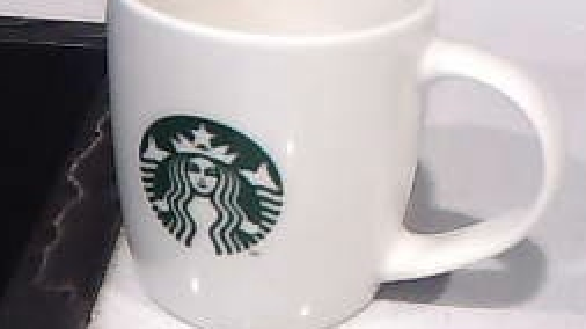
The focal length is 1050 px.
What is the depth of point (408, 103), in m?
0.265
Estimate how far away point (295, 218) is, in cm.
26.1
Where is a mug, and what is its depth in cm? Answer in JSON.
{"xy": [274, 47], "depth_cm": 23.8}
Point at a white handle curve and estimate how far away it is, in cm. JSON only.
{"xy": [418, 256], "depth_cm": 28.8}
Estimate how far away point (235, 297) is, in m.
0.275
